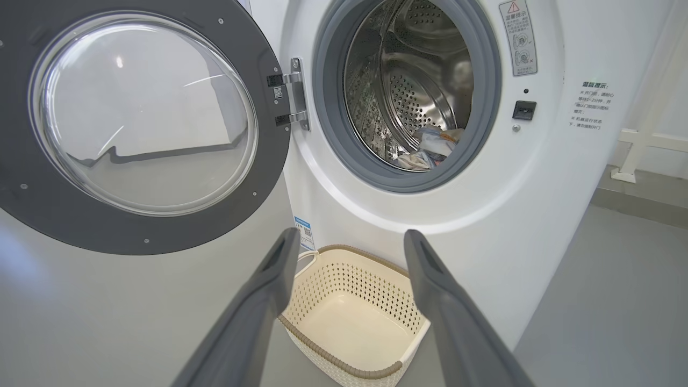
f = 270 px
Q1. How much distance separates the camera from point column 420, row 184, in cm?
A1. It's about 44.7 centimetres away.

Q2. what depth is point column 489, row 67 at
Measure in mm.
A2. 309 millimetres from the camera.

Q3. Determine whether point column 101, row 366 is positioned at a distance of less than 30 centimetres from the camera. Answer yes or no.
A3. no

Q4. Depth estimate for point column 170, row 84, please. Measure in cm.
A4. About 36.5 centimetres from the camera.

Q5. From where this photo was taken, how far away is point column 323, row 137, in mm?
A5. Around 537 millimetres.

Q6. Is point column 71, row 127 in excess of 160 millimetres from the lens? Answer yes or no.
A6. yes

